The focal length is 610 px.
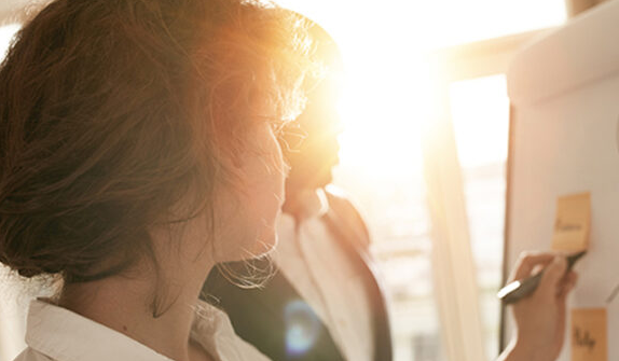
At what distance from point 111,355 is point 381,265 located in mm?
2373

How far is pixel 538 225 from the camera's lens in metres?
1.13

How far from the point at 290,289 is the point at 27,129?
30.6 inches

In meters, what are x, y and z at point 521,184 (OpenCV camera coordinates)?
(0.41, 0.01, 1.18)

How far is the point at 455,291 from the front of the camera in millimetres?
2676

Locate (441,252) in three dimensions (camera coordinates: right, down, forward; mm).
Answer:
(580, 317, 2688)

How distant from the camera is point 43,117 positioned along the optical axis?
0.59m

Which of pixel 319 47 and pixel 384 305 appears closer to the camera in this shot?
pixel 319 47

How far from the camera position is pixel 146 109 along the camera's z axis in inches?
23.6

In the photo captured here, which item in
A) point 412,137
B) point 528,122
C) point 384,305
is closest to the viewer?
point 528,122

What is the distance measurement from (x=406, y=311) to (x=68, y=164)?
2.66 meters

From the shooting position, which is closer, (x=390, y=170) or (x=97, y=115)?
(x=97, y=115)

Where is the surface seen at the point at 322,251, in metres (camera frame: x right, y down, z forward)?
(0.04, 0.19, 1.66)

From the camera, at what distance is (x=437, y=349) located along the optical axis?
9.51ft

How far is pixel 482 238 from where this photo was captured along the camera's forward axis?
2.72 m

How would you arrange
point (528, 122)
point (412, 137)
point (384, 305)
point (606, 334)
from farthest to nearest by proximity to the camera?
point (412, 137), point (384, 305), point (528, 122), point (606, 334)

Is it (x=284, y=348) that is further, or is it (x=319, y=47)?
(x=284, y=348)

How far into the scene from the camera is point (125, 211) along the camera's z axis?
2.02 feet

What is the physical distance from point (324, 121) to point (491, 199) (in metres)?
1.76

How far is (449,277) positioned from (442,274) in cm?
3

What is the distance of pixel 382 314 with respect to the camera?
1.60m

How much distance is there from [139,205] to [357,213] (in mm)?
1188

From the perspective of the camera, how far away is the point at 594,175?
0.98 m
